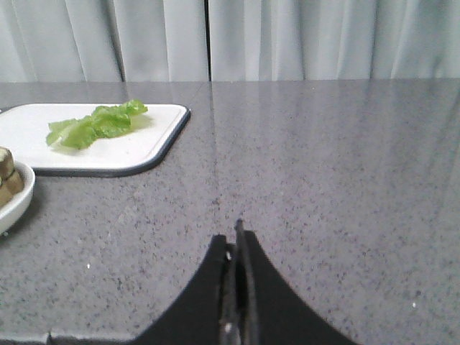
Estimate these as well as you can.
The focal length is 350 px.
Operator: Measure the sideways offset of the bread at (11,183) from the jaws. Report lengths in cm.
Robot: From here, 21 centimeters left.
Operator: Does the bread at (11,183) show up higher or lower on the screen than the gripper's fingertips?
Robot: In the photo, the bread at (11,183) appears higher than the gripper's fingertips.
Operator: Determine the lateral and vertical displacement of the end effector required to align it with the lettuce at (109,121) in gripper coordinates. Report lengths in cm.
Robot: It's 17 centimeters left and 4 centimeters down in the gripper's frame.
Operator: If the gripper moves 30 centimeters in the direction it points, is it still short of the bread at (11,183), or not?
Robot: No
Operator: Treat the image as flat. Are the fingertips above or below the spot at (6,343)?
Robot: In the image, the fingertips are above the spot at (6,343).
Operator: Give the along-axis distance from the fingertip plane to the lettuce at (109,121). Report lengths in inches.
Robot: 15 inches along the approach axis.
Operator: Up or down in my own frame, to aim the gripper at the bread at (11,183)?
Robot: In the gripper's frame, pointing straight at the bread at (11,183) requires the gripper to move down.
